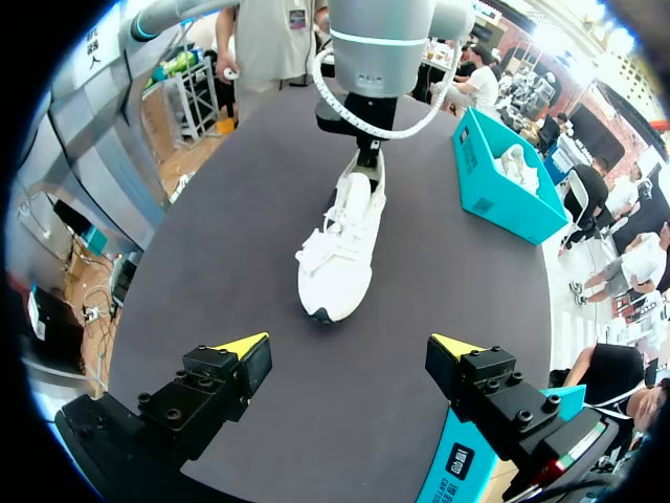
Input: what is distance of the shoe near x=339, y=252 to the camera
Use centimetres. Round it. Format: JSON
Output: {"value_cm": 28}
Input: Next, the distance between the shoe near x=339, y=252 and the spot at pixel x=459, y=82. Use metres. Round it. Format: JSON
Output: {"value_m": 2.68}
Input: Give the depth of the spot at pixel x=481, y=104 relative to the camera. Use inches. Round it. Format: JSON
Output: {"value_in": 61}
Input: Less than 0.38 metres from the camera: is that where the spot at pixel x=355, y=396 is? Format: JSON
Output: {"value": true}
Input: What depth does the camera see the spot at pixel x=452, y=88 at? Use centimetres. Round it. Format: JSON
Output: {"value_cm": 161}
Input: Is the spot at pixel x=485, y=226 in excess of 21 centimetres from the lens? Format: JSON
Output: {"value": true}
